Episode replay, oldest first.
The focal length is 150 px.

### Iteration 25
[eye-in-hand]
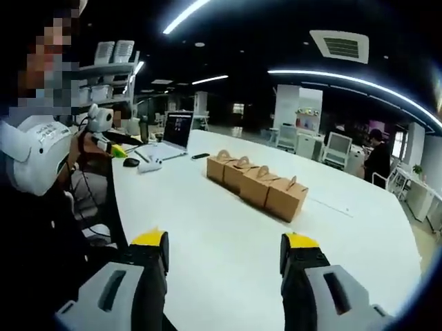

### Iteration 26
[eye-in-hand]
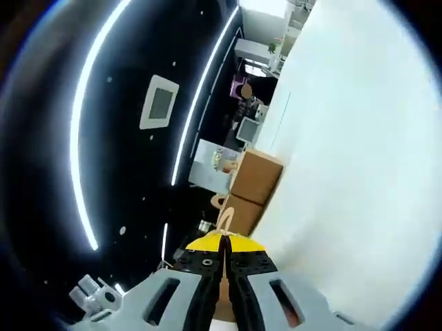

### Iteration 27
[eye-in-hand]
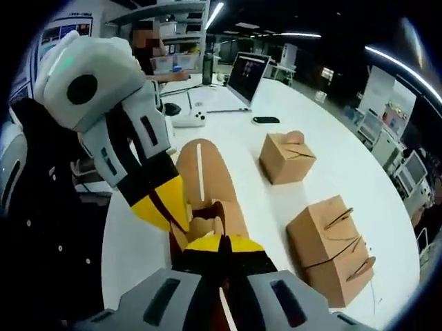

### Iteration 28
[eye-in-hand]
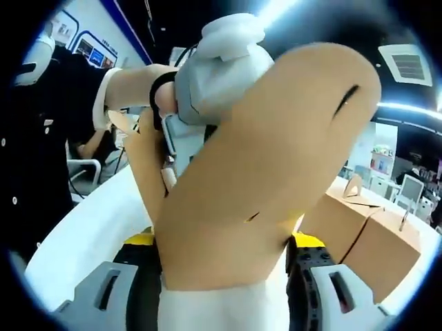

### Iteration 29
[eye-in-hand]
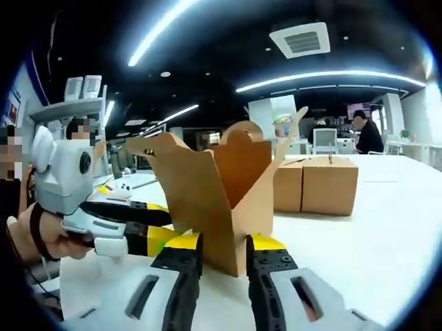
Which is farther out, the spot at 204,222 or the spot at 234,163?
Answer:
the spot at 234,163
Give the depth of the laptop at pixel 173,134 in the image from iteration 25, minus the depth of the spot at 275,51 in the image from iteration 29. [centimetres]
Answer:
-101.2 cm
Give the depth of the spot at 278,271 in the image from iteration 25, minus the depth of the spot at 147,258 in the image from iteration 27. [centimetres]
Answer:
3.4 cm
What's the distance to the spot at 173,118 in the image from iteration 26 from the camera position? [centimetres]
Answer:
301.4 cm
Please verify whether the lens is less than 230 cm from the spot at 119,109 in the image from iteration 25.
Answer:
yes
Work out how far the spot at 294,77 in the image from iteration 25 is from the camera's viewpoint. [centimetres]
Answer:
370.4 cm
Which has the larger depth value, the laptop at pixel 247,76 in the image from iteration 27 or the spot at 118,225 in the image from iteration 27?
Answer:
the laptop at pixel 247,76 in the image from iteration 27
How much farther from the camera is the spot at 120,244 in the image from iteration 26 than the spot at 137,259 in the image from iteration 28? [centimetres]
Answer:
226.9 cm
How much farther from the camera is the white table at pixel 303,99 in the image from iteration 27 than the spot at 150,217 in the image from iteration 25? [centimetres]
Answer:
60.5 cm
